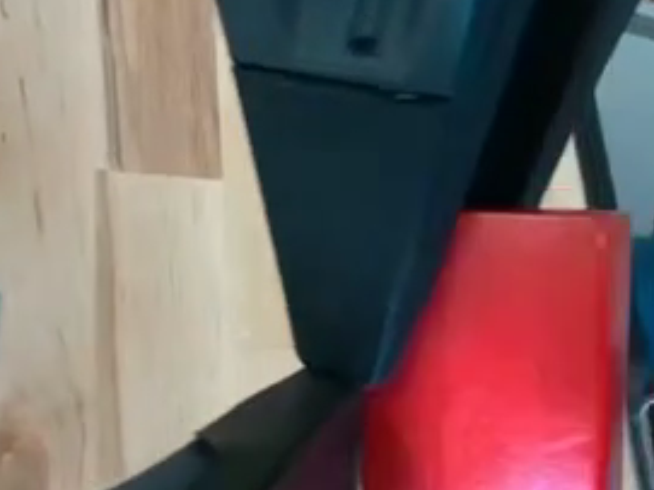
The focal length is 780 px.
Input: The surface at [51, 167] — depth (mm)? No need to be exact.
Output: 277 mm.
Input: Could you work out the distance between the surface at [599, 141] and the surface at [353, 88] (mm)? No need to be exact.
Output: 341 mm.
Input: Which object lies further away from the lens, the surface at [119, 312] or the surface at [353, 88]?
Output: The surface at [119, 312].
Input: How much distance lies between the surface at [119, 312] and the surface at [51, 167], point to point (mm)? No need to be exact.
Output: 53 mm.
